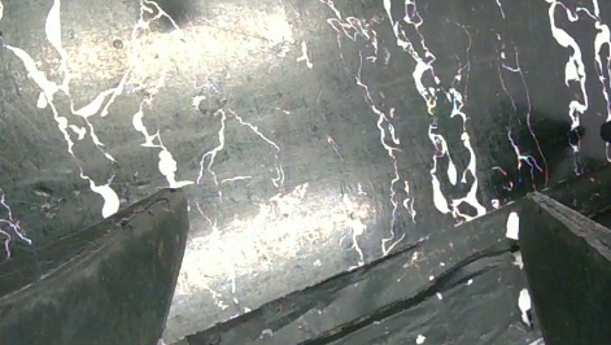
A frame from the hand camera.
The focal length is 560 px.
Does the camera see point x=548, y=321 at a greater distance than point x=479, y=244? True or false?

false

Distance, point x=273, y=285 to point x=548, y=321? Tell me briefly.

Roughly 216 millimetres.

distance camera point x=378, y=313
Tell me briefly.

I'd say 360 millimetres.

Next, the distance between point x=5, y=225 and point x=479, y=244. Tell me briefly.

Straight line: 291 millimetres.

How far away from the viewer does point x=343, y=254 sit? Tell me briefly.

Approximately 341 millimetres.

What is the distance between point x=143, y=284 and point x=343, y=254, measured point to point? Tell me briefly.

I get 224 millimetres.

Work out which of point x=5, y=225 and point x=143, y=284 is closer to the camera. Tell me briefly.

Point x=143, y=284, by the look of it.

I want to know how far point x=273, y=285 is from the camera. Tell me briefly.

It's roughly 326 millimetres from the lens.

